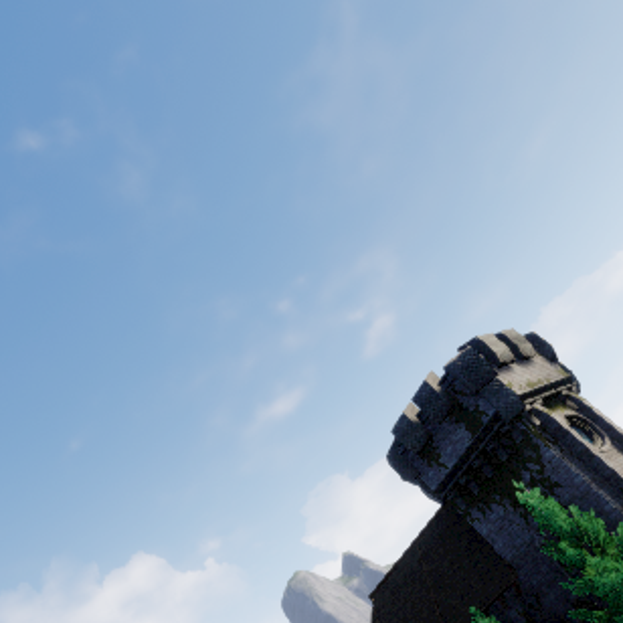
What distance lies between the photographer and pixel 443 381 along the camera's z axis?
3120 cm

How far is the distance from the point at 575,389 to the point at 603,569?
13.4 metres

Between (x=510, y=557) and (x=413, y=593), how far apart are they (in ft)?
27.9

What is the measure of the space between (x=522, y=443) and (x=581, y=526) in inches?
272

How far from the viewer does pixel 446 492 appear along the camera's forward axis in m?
31.5

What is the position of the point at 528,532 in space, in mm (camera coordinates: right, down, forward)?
(9866, 10420, 29201)

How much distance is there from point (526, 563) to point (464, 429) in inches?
264

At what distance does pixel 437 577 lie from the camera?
34420mm

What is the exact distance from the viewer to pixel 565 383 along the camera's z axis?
3282 centimetres

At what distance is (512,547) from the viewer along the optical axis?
29792 mm

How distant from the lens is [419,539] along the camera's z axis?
3702 centimetres

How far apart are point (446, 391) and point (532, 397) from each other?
388 cm

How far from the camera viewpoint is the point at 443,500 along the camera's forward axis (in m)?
31.7

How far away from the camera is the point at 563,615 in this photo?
28282mm

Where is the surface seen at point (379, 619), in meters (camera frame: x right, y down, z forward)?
(4.21, 19.53, 38.48)

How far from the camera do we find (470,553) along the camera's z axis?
32.6m

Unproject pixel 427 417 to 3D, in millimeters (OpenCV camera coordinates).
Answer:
(5662, 5598, 31832)
